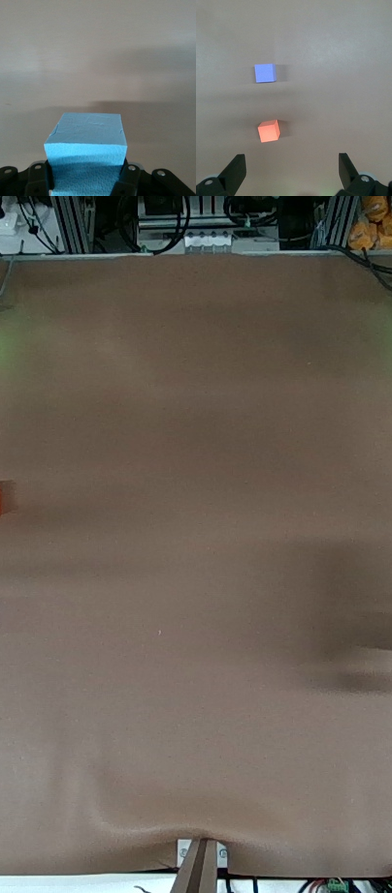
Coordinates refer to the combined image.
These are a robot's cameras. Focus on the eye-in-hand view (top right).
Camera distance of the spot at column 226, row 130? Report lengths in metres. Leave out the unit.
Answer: 0.652
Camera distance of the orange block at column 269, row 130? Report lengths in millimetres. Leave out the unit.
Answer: 575
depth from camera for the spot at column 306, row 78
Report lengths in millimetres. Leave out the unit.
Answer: 587
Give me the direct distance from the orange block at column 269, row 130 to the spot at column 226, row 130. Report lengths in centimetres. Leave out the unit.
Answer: 20.0
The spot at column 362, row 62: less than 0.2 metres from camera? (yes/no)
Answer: No
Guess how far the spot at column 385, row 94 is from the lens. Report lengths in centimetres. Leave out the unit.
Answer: 57.9
